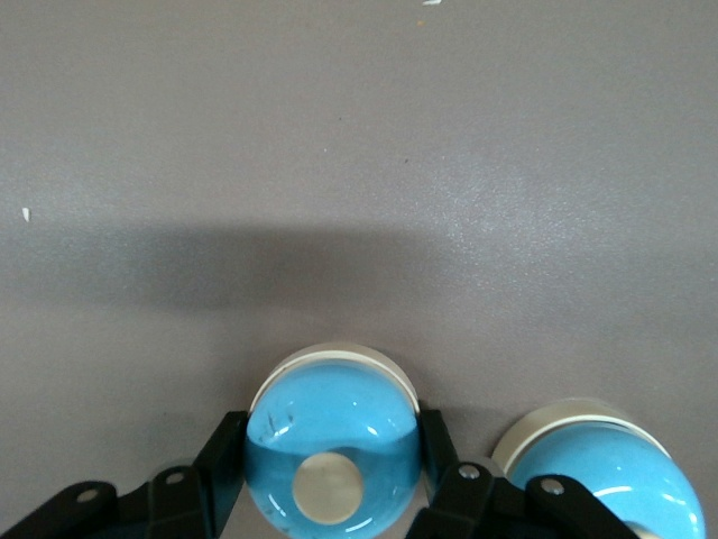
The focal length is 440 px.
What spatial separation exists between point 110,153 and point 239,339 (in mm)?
83

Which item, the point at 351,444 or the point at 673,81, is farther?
the point at 673,81

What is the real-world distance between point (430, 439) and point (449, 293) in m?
0.051

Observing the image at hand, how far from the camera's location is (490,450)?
6.24 inches

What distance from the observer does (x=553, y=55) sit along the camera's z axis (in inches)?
5.91

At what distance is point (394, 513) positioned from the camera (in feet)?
0.431

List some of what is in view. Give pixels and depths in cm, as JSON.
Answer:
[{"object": "glossy blue bell", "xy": [333, 439], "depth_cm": 12.4}]

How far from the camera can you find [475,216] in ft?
0.506

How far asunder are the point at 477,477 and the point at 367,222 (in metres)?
0.088

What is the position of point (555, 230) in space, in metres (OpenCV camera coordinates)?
(0.069, -0.014, 0.153)

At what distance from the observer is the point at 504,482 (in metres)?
0.115

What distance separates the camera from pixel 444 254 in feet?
0.510

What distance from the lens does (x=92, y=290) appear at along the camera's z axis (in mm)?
161

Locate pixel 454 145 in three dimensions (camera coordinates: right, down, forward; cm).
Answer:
(3.3, -4.4, 15.3)

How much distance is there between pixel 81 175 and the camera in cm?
15.9

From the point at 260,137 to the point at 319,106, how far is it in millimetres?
24

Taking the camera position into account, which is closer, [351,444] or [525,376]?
[351,444]
